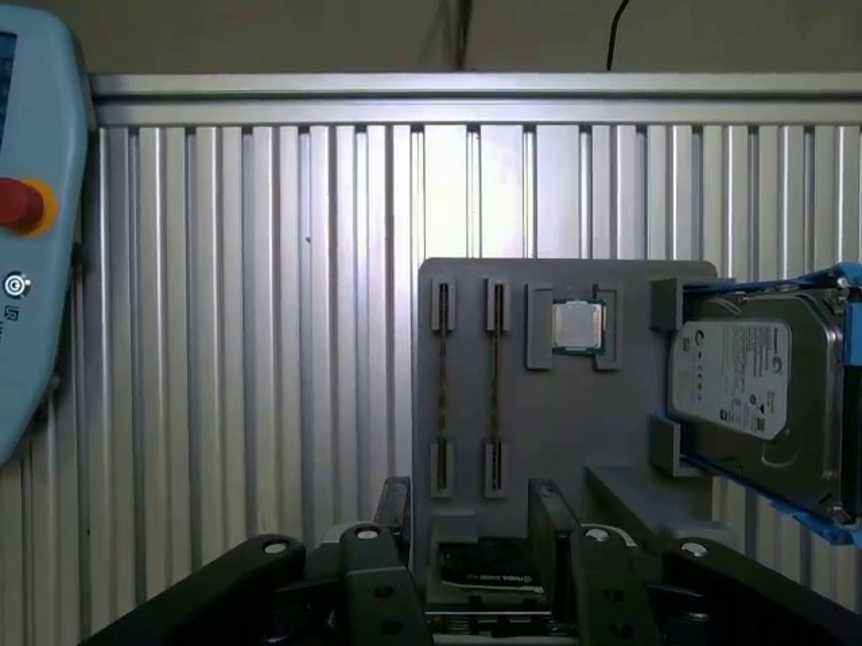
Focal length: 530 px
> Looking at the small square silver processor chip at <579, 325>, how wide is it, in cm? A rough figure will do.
3cm
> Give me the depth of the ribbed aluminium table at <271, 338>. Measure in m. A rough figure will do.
0.37m
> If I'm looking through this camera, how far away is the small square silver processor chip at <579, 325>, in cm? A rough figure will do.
36cm
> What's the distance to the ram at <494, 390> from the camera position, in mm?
362mm
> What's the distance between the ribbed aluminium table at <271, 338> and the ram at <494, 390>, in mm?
159mm
